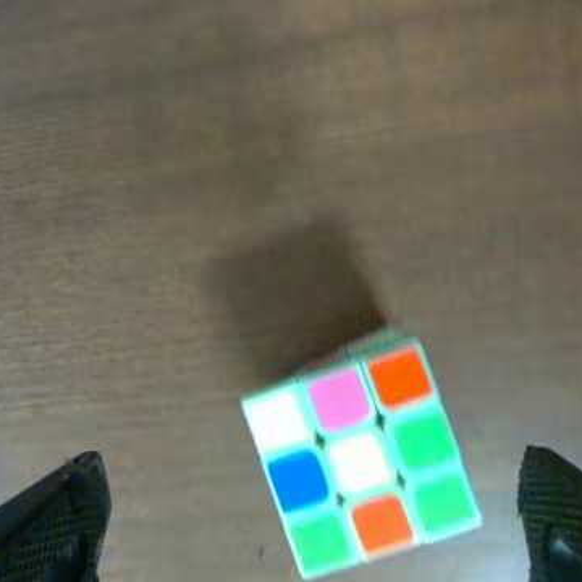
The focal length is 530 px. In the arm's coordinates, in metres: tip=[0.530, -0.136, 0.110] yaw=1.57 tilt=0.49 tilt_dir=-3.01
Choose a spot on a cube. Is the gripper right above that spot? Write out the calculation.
Cube: pixel (348, 425)
Going straight down, the gripper lands at: (312, 424)
Offset right in the image ≈ 0.010 m
Offset up in the image ≈ 0.000 m
Image right, in the arm's axes = (cos(yaw), sin(yaw)) = (cos(1.57), sin(1.57)) = (0.001, 1.000)
Image up, in the arm's axes = (-sin(yaw), cos(yaw)) = (-1.000, 0.001)
Move = offset right × image right + offset up × image up = 0.010 × (0.001, 1.000) + 0.000 × (-1.000, 0.001) = (0.000, 0.010) m
New position = tip + move = (0.530, -0.136) + (0.000, 0.010) = (0.530, -0.126) m
Length of the move = √(0.000² + 0.010²) = 0.010 m
Lined up (within 0.02 m)? 0.010 < 0.02, so yes
